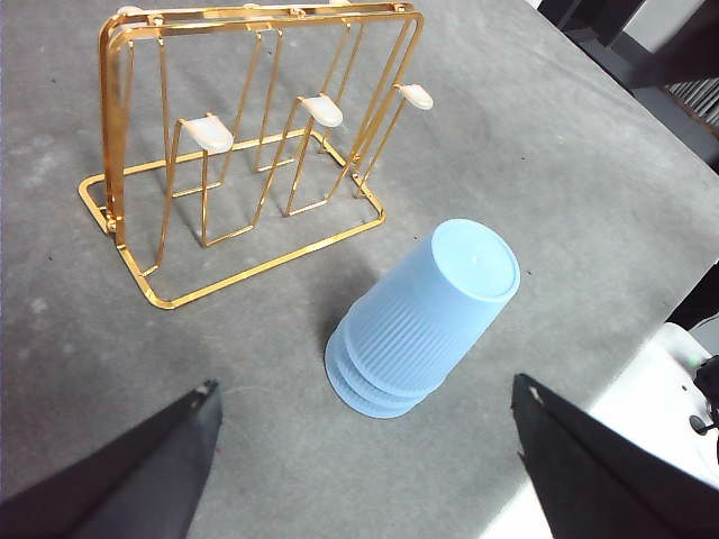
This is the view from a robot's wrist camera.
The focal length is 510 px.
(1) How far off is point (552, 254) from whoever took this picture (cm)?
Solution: 55.8
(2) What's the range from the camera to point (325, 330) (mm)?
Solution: 399
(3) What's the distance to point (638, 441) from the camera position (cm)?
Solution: 44.8
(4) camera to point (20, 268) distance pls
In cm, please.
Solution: 33.9
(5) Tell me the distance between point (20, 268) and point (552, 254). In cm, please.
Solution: 48.3
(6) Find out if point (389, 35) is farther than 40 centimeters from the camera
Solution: Yes.
